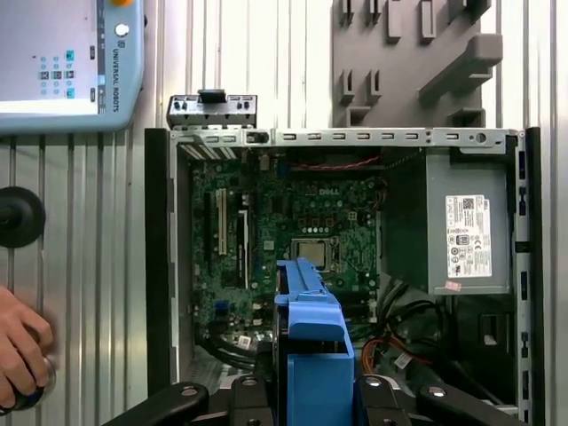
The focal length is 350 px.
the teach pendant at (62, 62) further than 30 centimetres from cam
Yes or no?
yes
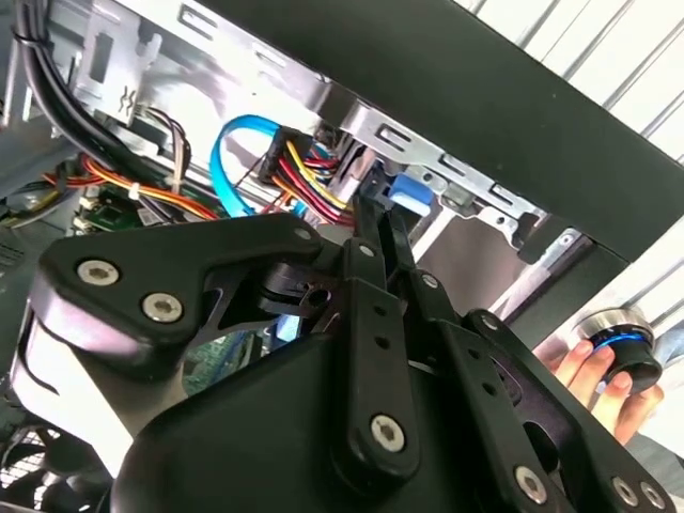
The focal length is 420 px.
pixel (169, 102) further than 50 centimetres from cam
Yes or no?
no
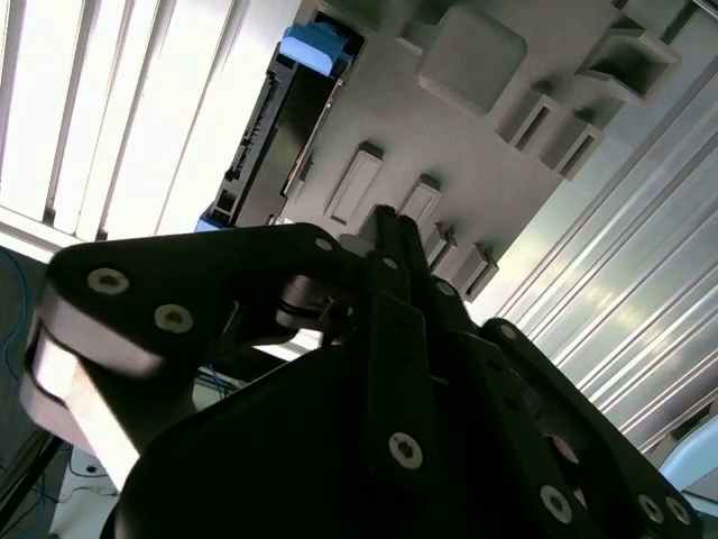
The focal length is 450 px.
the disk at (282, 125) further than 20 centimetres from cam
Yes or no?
no
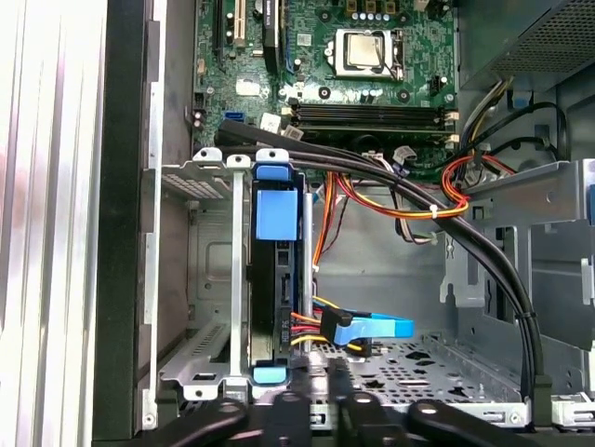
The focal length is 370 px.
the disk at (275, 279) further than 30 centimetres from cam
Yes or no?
no
